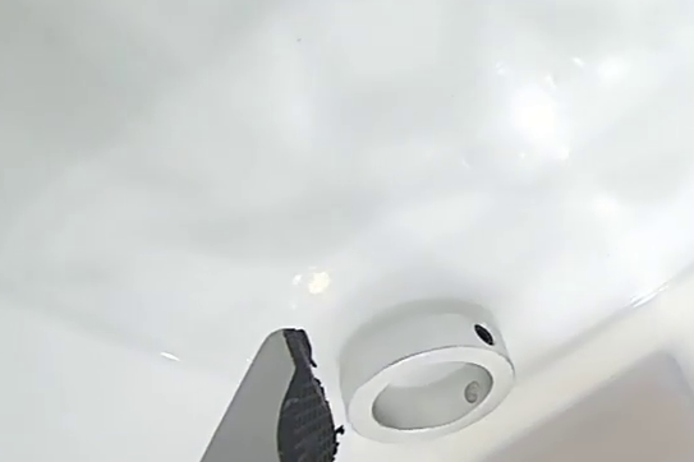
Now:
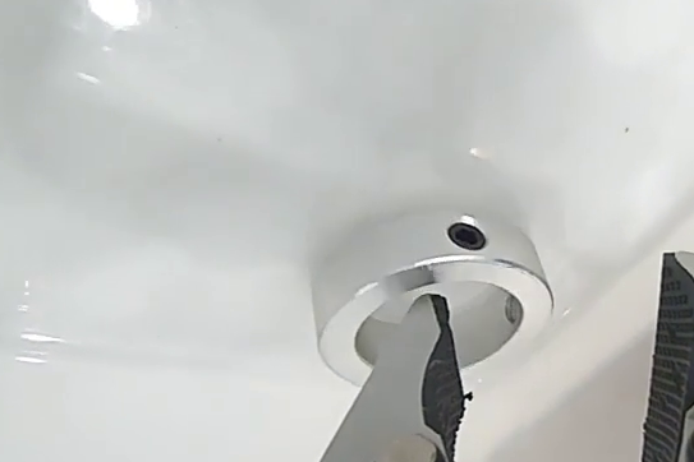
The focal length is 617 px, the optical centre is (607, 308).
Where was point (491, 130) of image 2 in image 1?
[532, 243]
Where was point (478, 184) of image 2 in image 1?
[507, 276]
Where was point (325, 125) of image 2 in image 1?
[441, 220]
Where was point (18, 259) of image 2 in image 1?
[172, 267]
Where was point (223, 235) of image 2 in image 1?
[328, 279]
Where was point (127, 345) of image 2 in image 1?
[190, 353]
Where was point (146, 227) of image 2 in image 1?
[282, 263]
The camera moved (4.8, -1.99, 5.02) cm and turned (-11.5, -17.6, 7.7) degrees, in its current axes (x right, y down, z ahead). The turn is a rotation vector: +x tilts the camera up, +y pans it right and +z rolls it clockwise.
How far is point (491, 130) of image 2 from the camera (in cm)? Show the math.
Same point in image 1: (532, 243)
Lens distortion: small
Without the rotation = (532, 243) rotated by (11.5, 17.6, -7.7) degrees = (707, 110)
Disparity in x = 707 - 491 = 216 px
Pixels from centre = 707 - 607 = 100 px
Depth = (focal length * move right - pixels from centre * move ahead) / disparity = (617 * 4.8 - 100 * 5.02) / 216 = (2961.6 - 502) / 216 = 2459.6 / 216 = 11.4 cm
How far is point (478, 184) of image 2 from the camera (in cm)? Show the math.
Same point in image 1: (507, 276)
Lens distortion: small
Without the rotation = (507, 276) rotated by (11.5, 17.6, -7.7) degrees = (686, 150)
Disparity in x = 686 - 478 = 208 px
Pixels from centre = 686 - 607 = 79 px
Depth = (focal length * move right - pixels from centre * move ahead) / disparity = (617 * 4.8 - 79 * 5.02) / 208 = (2961.6 - 396.58) / 208 = 2565.02 / 208 = 12.3 cm
